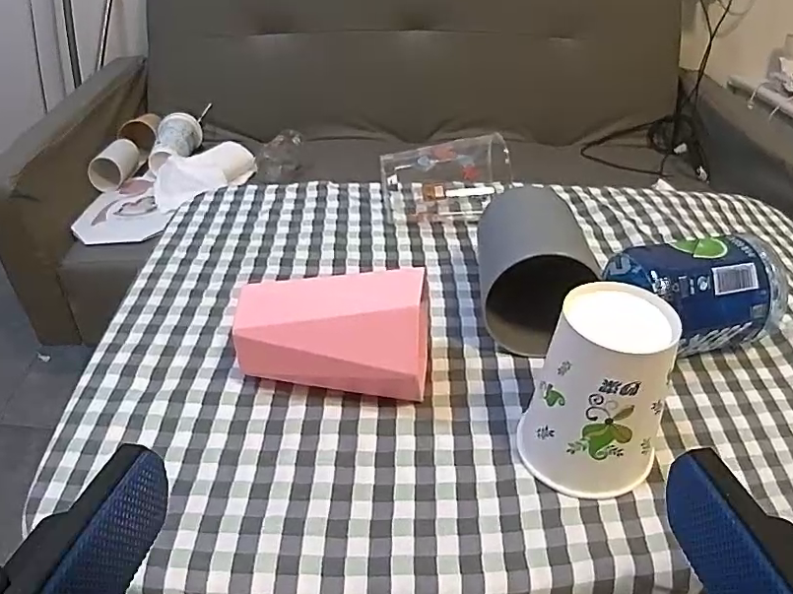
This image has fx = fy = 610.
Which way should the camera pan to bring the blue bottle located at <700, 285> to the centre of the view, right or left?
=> right
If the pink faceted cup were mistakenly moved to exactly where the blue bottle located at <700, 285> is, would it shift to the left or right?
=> right
